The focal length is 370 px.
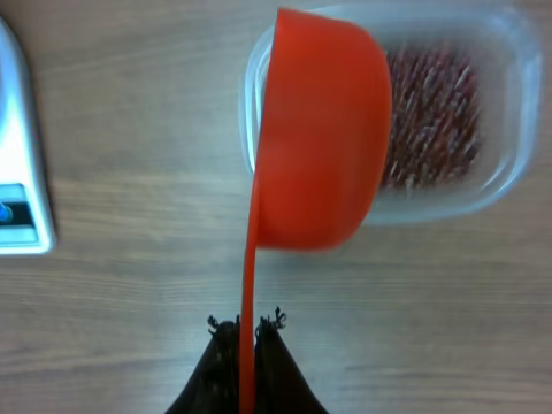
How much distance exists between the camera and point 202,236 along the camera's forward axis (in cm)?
30.9

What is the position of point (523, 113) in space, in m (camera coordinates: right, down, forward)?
(0.179, -0.068, 0.277)

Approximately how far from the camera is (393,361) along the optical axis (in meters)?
0.322

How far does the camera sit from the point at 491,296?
30.6cm

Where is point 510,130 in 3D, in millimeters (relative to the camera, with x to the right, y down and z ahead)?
(171, -56, 280)

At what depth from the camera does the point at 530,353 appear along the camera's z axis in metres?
0.313

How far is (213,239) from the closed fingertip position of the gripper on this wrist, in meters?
0.220

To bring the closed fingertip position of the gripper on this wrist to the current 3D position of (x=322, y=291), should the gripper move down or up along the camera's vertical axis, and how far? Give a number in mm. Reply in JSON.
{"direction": "down", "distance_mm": 36}

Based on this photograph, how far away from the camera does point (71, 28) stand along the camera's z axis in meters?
0.281

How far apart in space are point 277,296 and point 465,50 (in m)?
0.234

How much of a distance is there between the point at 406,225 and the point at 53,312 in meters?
0.320

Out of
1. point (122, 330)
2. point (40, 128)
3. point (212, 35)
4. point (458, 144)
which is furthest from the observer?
point (122, 330)

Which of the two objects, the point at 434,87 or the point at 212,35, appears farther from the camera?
the point at 212,35

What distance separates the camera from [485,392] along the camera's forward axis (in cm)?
32.2

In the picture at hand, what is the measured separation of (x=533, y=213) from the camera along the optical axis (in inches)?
11.45

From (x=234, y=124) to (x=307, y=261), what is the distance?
0.125 meters

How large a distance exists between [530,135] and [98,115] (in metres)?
0.330

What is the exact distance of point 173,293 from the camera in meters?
0.322

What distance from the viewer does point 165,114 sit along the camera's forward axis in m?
0.290

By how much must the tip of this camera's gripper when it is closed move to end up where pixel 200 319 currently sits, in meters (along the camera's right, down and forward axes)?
(-0.061, 0.064, 0.230)

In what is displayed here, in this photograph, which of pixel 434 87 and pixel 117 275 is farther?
pixel 117 275

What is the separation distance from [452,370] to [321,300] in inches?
4.95

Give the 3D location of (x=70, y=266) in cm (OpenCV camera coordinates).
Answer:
(-18.3, 5.3, 32.2)

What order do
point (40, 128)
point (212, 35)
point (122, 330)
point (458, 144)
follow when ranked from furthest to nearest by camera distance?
point (122, 330) → point (40, 128) → point (212, 35) → point (458, 144)

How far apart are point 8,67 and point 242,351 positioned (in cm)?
30.4

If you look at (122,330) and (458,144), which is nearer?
(458,144)

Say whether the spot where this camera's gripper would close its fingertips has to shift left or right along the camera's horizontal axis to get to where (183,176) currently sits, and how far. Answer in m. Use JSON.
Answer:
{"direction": "left", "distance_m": 0.070}
